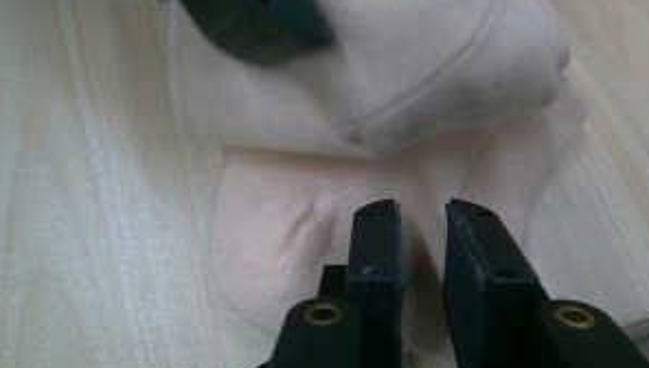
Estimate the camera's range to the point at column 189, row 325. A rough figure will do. It's roughly 11 cm from the lens.
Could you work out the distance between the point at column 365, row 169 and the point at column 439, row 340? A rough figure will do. Just about 4 cm.
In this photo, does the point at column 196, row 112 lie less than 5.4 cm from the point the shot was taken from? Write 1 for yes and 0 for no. 0
